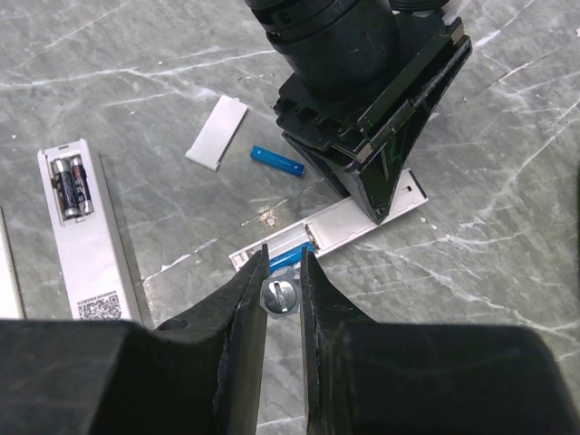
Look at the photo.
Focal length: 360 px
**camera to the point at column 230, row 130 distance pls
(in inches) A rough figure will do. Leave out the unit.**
11

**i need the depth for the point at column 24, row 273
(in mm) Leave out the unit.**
251

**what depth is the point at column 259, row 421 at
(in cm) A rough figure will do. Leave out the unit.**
24

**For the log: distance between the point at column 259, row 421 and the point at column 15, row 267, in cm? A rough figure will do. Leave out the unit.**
20

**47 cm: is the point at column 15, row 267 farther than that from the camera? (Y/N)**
N

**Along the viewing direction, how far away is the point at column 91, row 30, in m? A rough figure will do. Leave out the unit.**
0.30

